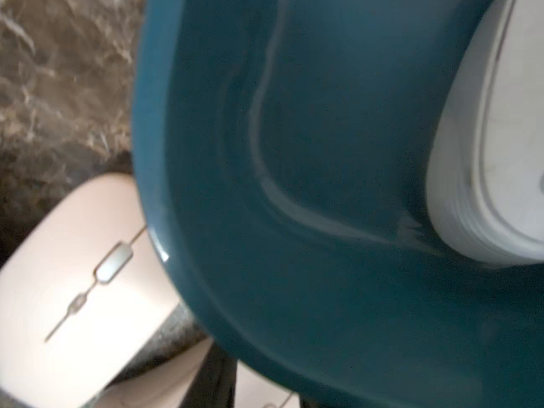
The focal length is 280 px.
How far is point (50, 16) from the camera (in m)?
0.10
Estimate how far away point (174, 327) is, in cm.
13.0
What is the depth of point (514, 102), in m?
0.08
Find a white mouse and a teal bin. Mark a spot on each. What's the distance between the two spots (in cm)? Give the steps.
White mouse: pixel (79, 298), depth ≈ 10.2 cm
Teal bin: pixel (308, 30), depth ≈ 9.9 cm
Offset in the image plane ≈ 12.1 cm
Depth offset = 10.2 − 9.9 = 0.3 cm
Total distance = √(offset in the image plane² + depth offset²) = √(12.1² + 0.3²) = 12.1 cm
